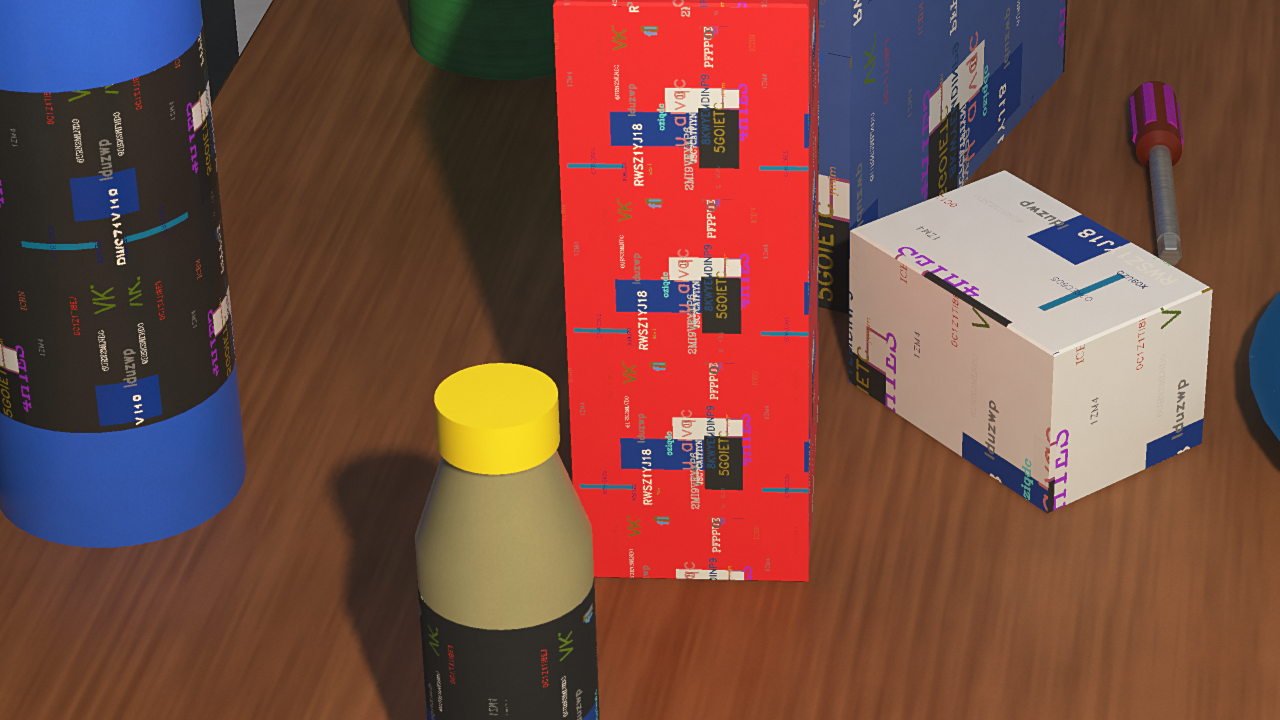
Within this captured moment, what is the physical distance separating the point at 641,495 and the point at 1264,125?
35.0cm

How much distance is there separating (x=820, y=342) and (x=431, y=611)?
28.7 cm

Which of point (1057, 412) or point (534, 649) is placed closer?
point (534, 649)

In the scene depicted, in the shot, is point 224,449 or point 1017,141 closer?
point 224,449

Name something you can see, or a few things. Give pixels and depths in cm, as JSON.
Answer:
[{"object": "box", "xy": [1028, 338], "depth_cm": 102.7}, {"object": "screwdriver", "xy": [1160, 158], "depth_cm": 120.8}]

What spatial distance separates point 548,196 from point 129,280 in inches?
9.81

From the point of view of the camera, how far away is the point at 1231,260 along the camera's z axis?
1172 mm

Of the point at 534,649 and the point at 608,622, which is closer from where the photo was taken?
the point at 534,649

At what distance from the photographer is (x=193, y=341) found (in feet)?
3.363

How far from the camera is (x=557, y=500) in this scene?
865 millimetres

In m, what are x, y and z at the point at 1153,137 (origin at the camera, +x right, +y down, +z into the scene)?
(0.176, -0.076, 1.216)

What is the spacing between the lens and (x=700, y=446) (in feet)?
3.276

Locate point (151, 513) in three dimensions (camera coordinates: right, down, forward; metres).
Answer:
(-0.143, 0.045, 1.042)

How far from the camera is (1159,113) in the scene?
1227 millimetres

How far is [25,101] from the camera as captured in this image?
969mm

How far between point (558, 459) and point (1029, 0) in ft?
1.403

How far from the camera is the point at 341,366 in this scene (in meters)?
1.129

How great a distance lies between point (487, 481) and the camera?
857 mm
